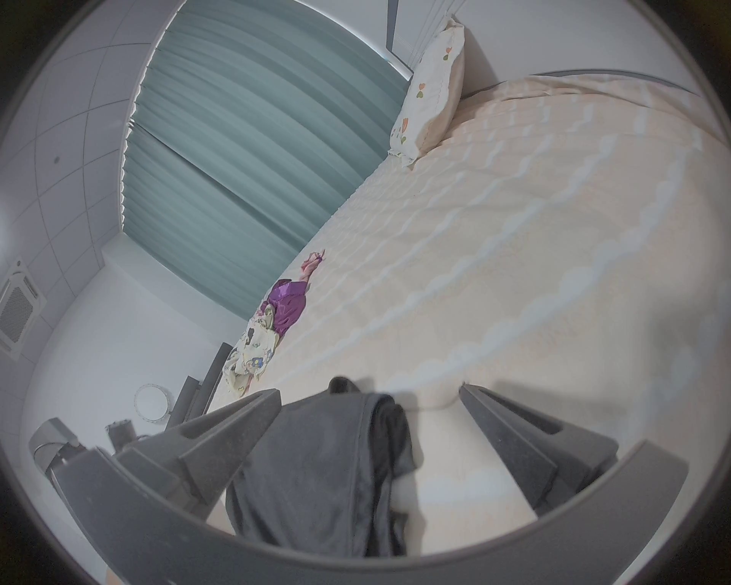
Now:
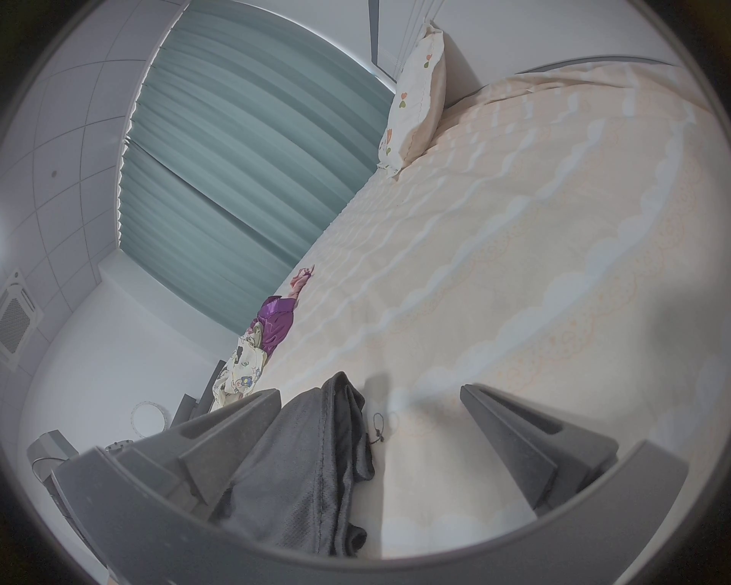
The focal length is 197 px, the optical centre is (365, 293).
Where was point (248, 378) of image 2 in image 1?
[259, 359]
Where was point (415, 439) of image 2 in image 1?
[445, 404]
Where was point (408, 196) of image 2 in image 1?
[425, 187]
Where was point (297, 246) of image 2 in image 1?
[303, 229]
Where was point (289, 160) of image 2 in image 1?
[297, 143]
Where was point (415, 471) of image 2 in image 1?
[446, 431]
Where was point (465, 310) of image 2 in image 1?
[487, 295]
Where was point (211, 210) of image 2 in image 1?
[217, 193]
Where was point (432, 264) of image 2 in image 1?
[455, 253]
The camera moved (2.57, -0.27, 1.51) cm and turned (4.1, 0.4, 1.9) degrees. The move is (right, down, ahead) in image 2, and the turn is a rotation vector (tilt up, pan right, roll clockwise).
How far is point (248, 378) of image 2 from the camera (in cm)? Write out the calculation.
Match in image 1: (259, 359)
Lens distortion: too large to triangulate
Depth by eye ≈ 47.2 cm
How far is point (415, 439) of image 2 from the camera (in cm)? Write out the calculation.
Match in image 1: (445, 404)
Lens distortion: too large to triangulate
Depth by eye ≈ 9.1 cm
